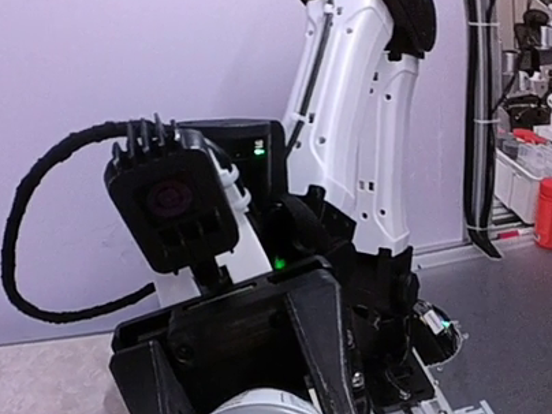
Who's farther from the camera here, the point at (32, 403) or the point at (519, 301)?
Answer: point at (519, 301)
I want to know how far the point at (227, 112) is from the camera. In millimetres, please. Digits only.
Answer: 638
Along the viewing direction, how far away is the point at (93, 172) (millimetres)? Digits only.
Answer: 638
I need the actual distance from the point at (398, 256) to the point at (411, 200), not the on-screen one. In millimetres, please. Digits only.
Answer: 286
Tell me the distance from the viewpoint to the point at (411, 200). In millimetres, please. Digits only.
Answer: 729
